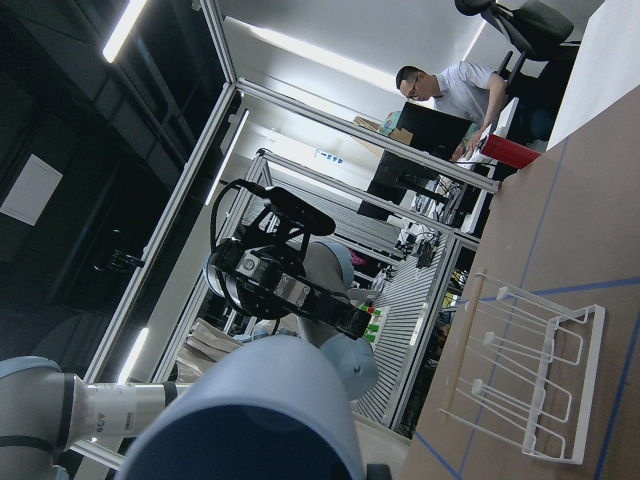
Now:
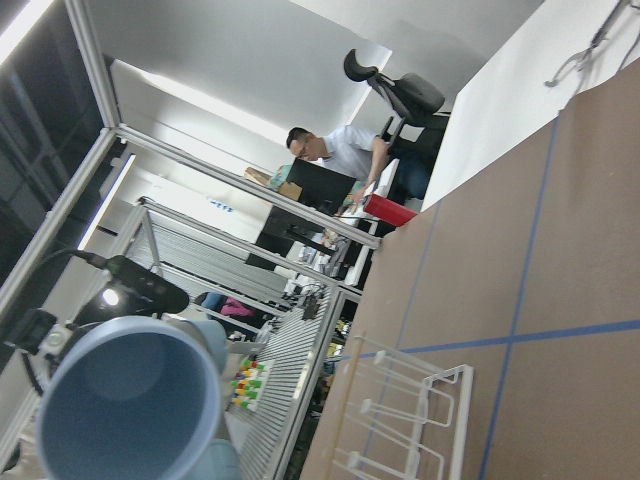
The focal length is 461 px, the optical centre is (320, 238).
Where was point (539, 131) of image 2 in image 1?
out of view
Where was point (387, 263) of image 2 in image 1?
[507, 207]
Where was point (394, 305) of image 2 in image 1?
[515, 248]
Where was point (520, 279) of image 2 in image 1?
out of view
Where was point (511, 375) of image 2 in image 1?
out of view
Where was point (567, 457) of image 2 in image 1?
out of view
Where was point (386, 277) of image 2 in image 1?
[506, 219]
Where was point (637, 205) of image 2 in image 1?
out of view
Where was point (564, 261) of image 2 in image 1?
out of view
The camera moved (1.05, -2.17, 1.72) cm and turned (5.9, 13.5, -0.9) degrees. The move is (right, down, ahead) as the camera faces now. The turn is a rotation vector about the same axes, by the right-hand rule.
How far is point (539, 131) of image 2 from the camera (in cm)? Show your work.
In image 1: out of view, so can't triangulate
Depth by eye ≈ 83.0 cm
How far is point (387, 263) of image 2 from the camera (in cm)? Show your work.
In image 1: (507, 207)
Lens distortion: small
Without the rotation = (507, 207) rotated by (-5.9, -13.5, 0.9) degrees = (389, 257)
Shift in y = 257 − 263 = -6 px, too small to triangulate
Depth by eye ≈ 137.4 cm
